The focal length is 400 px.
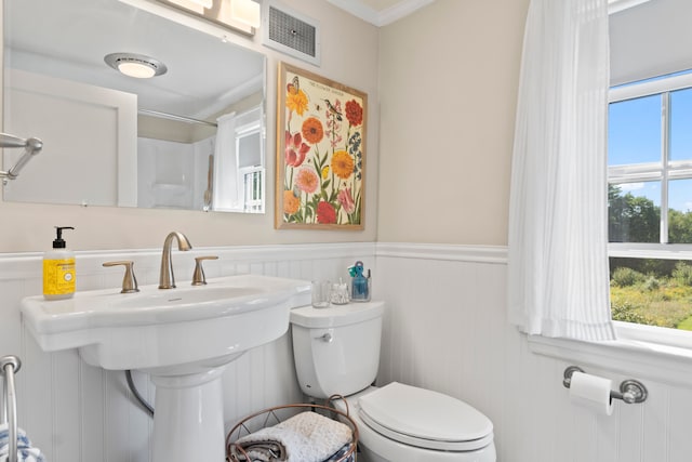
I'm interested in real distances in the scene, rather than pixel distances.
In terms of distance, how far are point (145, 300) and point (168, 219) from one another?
326mm

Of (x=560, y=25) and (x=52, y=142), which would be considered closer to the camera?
(x=52, y=142)

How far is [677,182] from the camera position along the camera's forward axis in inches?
52.3

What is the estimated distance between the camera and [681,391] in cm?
119

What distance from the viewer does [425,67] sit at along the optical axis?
1.89 m

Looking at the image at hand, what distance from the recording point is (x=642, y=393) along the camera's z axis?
4.08ft

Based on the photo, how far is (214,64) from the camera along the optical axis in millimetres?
1489

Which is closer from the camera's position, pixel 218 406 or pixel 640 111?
pixel 218 406

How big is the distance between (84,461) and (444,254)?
1485 millimetres

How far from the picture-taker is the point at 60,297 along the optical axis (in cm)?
104

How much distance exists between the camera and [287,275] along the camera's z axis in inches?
67.2

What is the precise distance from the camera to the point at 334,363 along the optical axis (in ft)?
5.24

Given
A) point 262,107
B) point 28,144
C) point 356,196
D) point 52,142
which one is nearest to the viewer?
point 28,144

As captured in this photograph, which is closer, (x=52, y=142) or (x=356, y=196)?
(x=52, y=142)

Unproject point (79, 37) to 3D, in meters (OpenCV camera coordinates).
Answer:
(-0.80, -0.58, 1.19)

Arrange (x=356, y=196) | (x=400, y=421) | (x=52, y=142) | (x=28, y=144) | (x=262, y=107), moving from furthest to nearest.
1. (x=356, y=196)
2. (x=262, y=107)
3. (x=400, y=421)
4. (x=52, y=142)
5. (x=28, y=144)

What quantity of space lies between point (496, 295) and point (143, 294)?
1.28 m

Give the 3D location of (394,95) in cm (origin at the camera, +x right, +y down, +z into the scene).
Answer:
(25, -69, 202)

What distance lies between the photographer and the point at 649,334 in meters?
1.33

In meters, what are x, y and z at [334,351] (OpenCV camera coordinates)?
(-0.05, 0.48, 1.59)

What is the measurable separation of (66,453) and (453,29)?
2.12 meters

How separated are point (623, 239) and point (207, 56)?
1653 millimetres

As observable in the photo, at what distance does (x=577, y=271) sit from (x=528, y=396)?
0.54m
